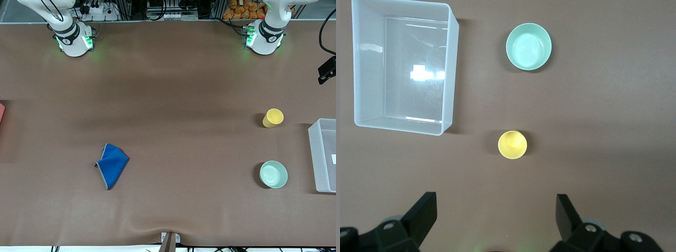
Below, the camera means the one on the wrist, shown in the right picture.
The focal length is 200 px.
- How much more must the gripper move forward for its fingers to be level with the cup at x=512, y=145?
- 44.7 centimetres in the pointing direction.
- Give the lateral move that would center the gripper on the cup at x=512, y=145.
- 1.8 centimetres right to line up with the cup at x=512, y=145.
